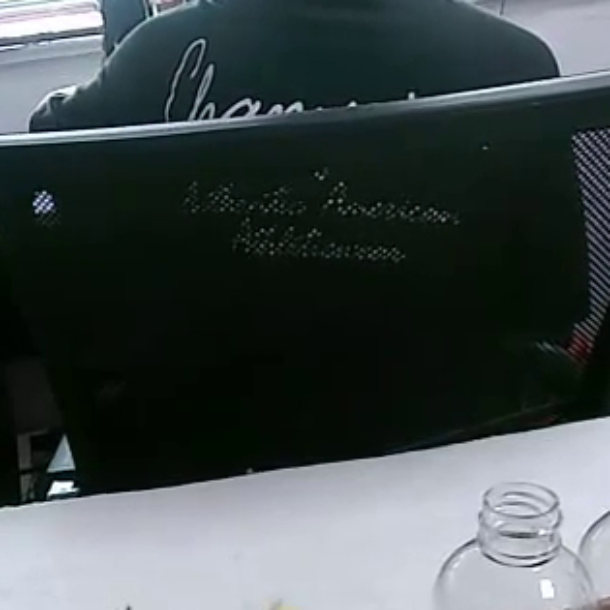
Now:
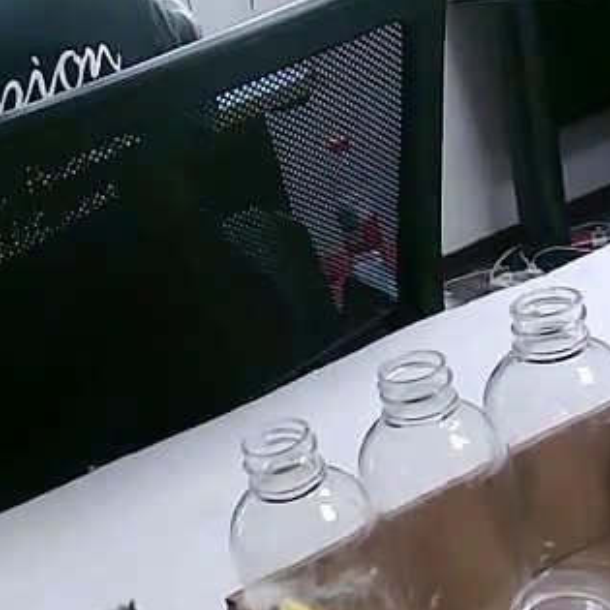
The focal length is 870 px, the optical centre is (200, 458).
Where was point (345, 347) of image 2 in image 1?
[519, 422]
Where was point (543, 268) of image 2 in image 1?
out of view
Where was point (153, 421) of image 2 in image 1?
[304, 441]
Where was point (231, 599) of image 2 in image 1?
out of view
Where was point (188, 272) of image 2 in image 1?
[385, 307]
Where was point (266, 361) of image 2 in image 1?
[431, 414]
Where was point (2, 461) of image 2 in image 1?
[149, 440]
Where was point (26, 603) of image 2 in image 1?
[164, 582]
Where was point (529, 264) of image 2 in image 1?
out of view
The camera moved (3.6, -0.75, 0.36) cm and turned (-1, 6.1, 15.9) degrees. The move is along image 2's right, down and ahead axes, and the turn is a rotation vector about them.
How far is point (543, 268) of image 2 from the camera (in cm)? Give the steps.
In image 1: out of view, so can't triangulate
Depth ≈ 216.0 cm
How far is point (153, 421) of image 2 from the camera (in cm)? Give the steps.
In image 1: (304, 441)
Lens distortion: small
With the camera's turn undone = (304, 441) rotated by (1, -6.1, -15.9) degrees = (201, 411)
Disparity in x = 201 - 153 = 48 px
Pixels from centre = 201 - 200 = 1 px
Depth = (focal length · move right - pixels from centre · move ahead) / disparity = (870 · 3.6 - 1 · 0.36) / 48 = (3132 - 0.36) / 48 = 3131.64 / 48 = 65.2 cm
